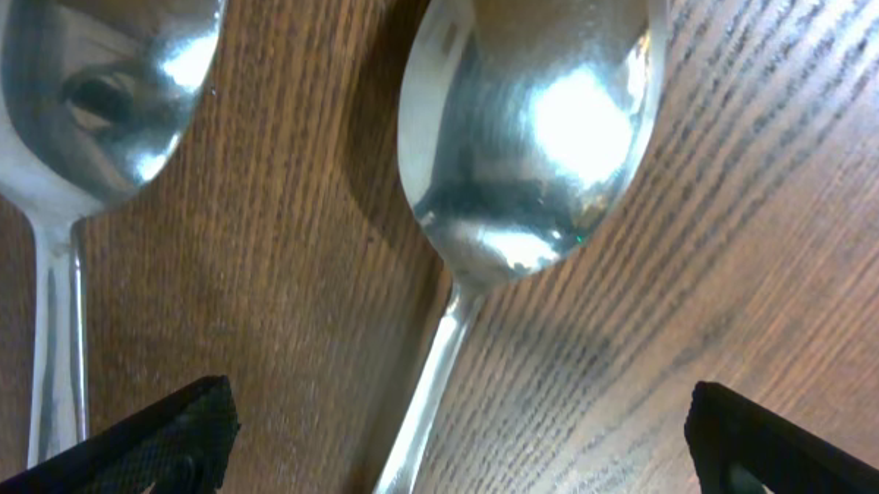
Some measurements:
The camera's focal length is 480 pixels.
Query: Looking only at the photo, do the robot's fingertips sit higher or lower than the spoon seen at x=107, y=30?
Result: In the photo, the robot's fingertips appear lower than the spoon seen at x=107, y=30.
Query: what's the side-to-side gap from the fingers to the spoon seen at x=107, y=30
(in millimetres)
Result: From here, 52 millimetres to the left.
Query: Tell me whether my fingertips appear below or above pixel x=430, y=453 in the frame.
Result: The fingertips appear above pixel x=430, y=453 in the frame.
